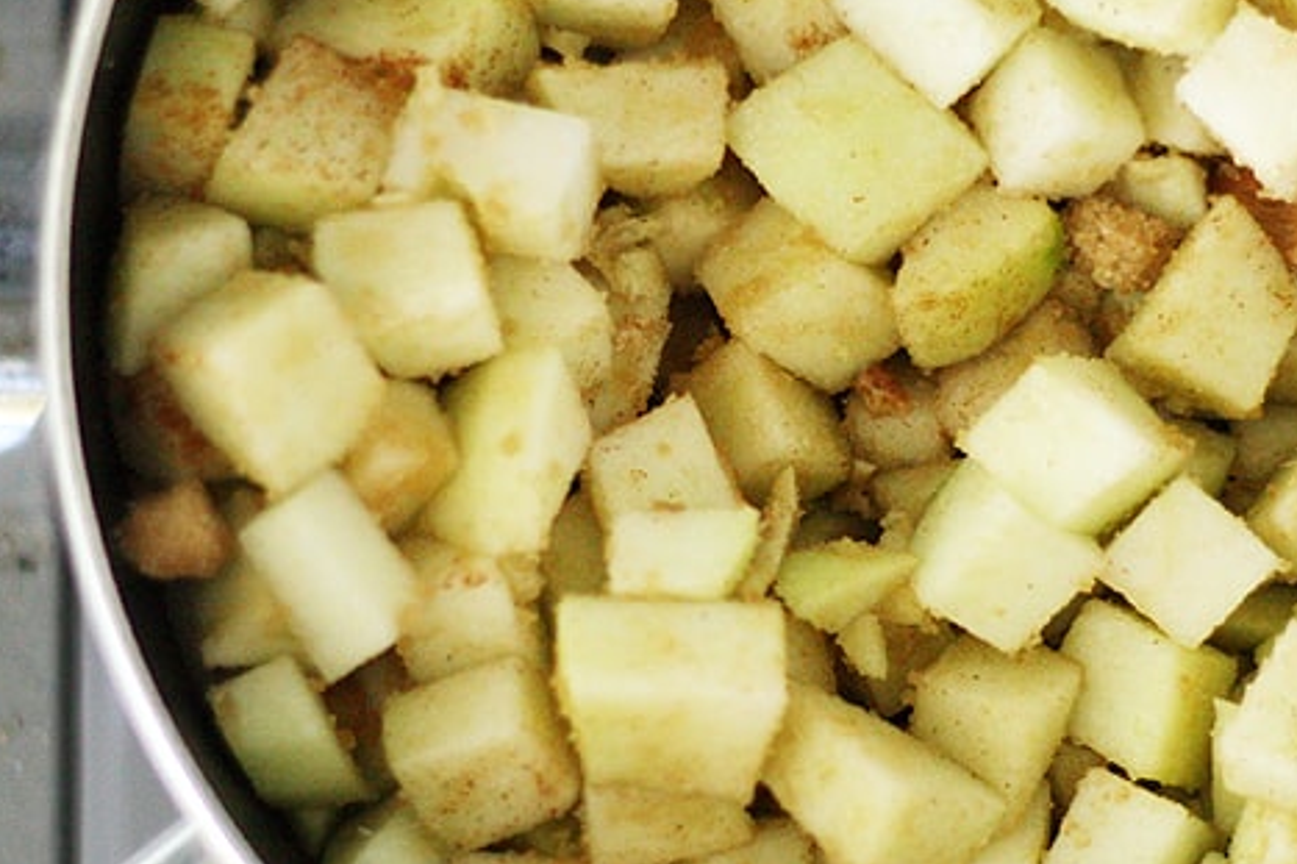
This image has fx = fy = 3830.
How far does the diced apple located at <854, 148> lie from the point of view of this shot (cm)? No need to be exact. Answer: ~36 cm
